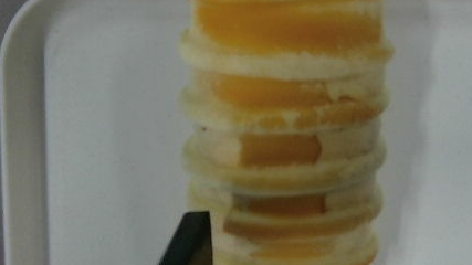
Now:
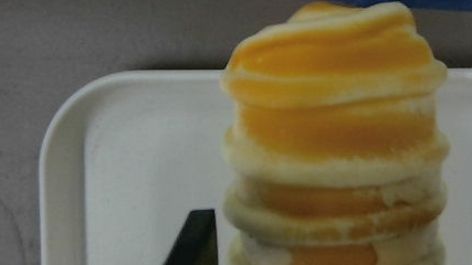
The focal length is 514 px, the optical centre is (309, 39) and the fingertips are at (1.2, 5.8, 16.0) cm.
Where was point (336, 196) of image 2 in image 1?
[284, 88]
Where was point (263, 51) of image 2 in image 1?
out of view
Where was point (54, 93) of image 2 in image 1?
out of view
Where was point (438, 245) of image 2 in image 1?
[379, 142]
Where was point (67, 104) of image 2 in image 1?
[26, 6]
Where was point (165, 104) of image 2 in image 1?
[124, 10]
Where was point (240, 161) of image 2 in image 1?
[195, 56]
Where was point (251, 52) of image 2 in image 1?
out of view
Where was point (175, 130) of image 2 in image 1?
[134, 36]
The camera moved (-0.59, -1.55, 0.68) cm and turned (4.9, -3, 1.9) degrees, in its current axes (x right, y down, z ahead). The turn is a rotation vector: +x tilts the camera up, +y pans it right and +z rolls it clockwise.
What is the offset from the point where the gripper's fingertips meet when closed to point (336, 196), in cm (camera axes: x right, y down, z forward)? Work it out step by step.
Match in image 1: (284, 88)
Lens distortion: small
With the camera's turn undone = (284, 88) rotated by (-4.9, 3, -1.9) degrees = (313, 133)
Shift in y = 133 − 196 = -63 px
Pixels from centre = 133 − 39 = 94 px
Depth = (focal length × move down − pixels from centre × move ahead) / shift = (514 × (-1.55) − 94 × 0.68) / (-63) = (-796.7 − 63.92) / (-63) = -860.62 / (-63) = 13.7 cm
Right of the camera = (x − centre x) × depth / focal length = (336 − 309) × 13.7 / 514 = 0.7 cm
Down from the camera = (y − centre y) × depth / focal length = (196 − 39) × 13.7 / 514 = 4.2 cm
From the fingertips = (right, down, depth) − fingertips = (0.7, 4.2, 13.7) − (1.2, 5.8, 16.0) = (-0.5, -1.6, -2.3) cm
Between the fingers? no
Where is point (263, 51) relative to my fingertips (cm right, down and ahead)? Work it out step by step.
Match in image 1: out of view, so can't triangulate
Estimated depth ≈ 14.1 cm
Right of the camera = (x − centre x) × depth / focal length = (263 − 309) × 14.1 / 514 = -1.3 cm
Down from the camera = (y − centre y) × depth / focal length = (51 − 39) × 14.1 / 514 = 0.3 cm
From the fingertips = (right, down, depth) − fingertips = (-1.3, 0.3, 14.1) − (1.2, 5.8, 16.0) = (-2.5, -5.5, -1.9) cm
Between the fingers? no
